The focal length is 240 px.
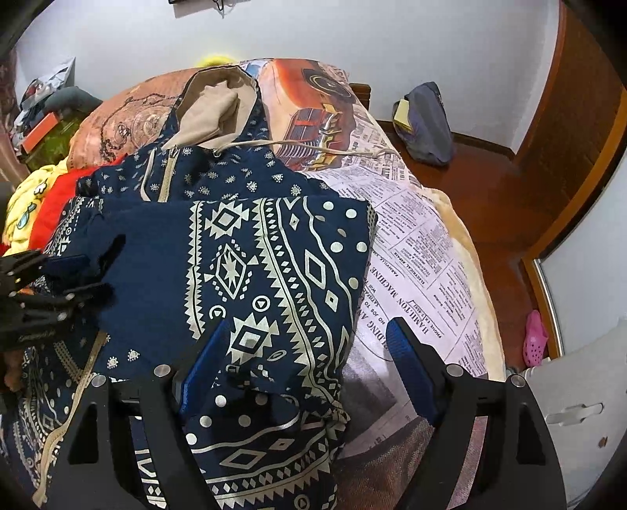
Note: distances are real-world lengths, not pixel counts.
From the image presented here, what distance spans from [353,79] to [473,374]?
139.8 cm

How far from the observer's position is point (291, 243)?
16.8cm

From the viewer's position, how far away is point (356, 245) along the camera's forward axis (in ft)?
0.542

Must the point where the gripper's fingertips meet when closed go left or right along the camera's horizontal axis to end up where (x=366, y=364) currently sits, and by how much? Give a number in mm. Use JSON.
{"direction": "right", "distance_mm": 37}

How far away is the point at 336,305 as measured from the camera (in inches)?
5.43

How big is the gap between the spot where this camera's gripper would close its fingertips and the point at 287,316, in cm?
2.1

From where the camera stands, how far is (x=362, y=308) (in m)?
0.159

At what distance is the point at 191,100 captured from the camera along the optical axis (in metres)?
0.326

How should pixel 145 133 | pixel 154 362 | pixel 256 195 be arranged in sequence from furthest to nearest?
1. pixel 145 133
2. pixel 256 195
3. pixel 154 362

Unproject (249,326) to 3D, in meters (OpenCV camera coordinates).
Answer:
(-0.036, 0.043, 0.148)

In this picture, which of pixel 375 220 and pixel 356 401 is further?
pixel 375 220

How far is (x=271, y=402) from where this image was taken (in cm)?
12.7

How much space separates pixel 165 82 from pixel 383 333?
2.458ft

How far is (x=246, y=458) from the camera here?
103 millimetres

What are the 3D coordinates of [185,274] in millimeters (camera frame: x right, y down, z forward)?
(-94, 12, 172)

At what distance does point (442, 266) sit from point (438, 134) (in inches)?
47.20

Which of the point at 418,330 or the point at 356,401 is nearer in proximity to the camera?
the point at 356,401

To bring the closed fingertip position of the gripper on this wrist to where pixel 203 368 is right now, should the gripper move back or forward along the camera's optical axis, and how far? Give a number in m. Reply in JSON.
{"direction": "back", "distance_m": 0.052}

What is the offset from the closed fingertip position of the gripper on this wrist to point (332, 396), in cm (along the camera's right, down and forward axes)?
(1.3, 3.5, -1.9)

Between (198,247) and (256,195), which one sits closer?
(198,247)

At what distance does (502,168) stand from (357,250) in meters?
1.770

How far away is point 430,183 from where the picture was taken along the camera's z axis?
1037 millimetres

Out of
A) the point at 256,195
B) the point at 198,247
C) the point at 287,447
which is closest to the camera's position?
the point at 287,447

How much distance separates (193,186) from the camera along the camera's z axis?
0.221 meters

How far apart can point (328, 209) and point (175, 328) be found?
14.3cm

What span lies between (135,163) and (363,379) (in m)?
0.383

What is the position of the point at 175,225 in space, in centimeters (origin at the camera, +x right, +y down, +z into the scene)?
(-11.8, -3.0, 19.4)
